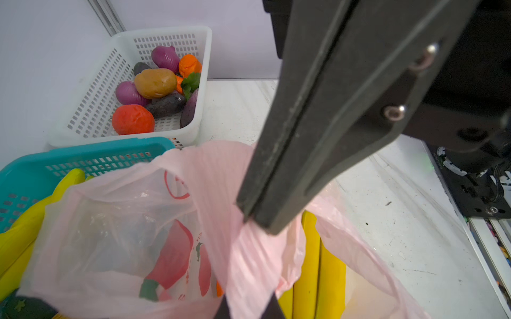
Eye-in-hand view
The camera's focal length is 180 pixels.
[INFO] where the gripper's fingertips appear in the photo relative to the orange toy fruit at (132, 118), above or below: below
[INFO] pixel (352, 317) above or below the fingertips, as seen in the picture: below
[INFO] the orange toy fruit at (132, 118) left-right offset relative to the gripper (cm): 23.1 left
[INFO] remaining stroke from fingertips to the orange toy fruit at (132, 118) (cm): 29.1
